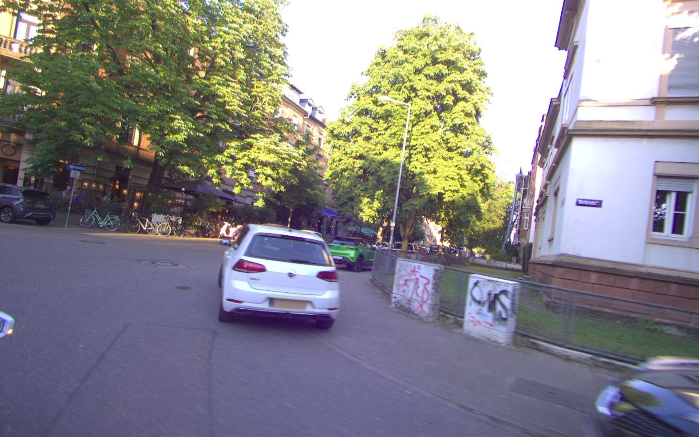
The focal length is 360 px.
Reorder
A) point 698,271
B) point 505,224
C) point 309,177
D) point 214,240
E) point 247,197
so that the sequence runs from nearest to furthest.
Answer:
point 698,271 → point 214,240 → point 309,177 → point 247,197 → point 505,224

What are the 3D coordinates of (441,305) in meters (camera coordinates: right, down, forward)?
(1.87, 1.54, 7.46)

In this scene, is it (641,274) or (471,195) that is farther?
(471,195)

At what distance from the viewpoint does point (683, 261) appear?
8.80 metres

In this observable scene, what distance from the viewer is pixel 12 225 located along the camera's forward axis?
49.7ft

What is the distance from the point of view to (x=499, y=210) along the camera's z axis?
59.8 metres

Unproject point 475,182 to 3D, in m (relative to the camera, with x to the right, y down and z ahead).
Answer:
(7.36, -2.61, 21.24)

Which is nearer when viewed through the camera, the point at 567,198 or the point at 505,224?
the point at 567,198

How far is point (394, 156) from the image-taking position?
19.6 meters

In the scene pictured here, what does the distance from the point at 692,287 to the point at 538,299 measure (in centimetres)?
420

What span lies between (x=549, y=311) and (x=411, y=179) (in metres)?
13.6

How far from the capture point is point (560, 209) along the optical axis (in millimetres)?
11046

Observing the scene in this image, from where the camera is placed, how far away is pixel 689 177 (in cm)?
883

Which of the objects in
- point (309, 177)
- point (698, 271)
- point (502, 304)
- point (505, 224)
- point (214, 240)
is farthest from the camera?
point (505, 224)

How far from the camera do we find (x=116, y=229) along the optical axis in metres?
18.4

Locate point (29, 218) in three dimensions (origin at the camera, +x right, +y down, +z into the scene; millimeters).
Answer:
(-13755, -390, 15376)

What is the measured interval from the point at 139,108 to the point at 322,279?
14.1 m

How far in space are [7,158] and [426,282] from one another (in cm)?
2461

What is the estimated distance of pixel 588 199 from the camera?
9631mm

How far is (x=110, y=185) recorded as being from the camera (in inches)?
961

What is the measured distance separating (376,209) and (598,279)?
3095 cm

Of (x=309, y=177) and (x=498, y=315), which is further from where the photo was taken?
(x=309, y=177)

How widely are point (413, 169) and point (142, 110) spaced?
13.4m
